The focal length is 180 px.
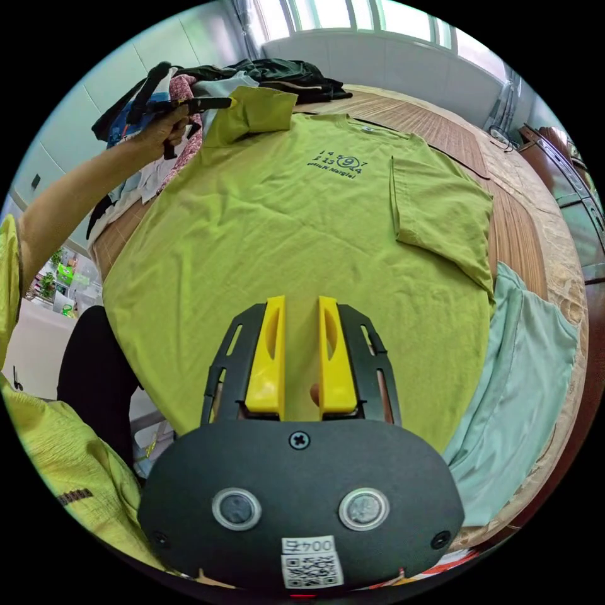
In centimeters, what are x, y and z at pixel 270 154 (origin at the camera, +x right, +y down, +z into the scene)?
(-7.3, -35.9, 32.0)

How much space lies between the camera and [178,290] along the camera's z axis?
0.791ft

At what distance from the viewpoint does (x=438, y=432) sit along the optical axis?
132 millimetres

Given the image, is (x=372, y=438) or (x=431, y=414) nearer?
(x=372, y=438)

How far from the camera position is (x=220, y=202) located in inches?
11.40

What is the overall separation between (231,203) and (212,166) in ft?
0.654

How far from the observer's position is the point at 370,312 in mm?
195

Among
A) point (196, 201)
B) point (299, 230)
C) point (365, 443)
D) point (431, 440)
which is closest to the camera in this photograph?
point (365, 443)

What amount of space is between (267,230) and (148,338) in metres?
0.265

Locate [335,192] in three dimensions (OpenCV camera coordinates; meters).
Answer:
(0.058, -0.190, 0.256)

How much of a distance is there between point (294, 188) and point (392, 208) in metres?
0.169

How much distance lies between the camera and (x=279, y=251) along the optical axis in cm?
23.3

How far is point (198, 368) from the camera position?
19.8 centimetres

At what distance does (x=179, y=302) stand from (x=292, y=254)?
0.186 metres

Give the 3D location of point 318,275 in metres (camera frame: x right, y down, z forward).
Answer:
(0.022, -0.039, 0.216)

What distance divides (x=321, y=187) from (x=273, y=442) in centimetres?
33.3

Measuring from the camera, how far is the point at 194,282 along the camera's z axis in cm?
24.0

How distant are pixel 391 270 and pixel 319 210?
0.140 meters

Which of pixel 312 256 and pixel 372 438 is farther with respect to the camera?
pixel 312 256

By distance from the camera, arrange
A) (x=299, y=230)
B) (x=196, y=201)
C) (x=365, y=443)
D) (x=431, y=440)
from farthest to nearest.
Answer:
(x=196, y=201) → (x=299, y=230) → (x=431, y=440) → (x=365, y=443)

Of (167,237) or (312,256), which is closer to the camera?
(312,256)

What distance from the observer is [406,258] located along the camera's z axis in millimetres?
209

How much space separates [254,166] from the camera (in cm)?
31.3
